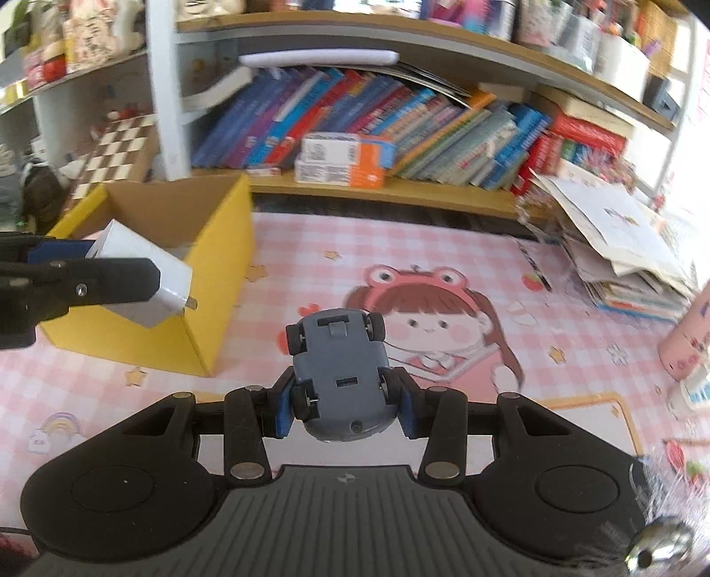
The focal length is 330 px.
Prompt: How far is pixel column 163, row 299 from me, looking through this camera (cm)? A rough figure will do.
Response: 13 centimeters.

Prompt: What depth does the camera see pixel column 395, row 456 at (cm)? A rough figure will do.
Response: 26 centimeters.

Prompt: What depth does the camera see pixel column 348, row 156 at (cm)? A rough figure will do.
Response: 50 centimeters.

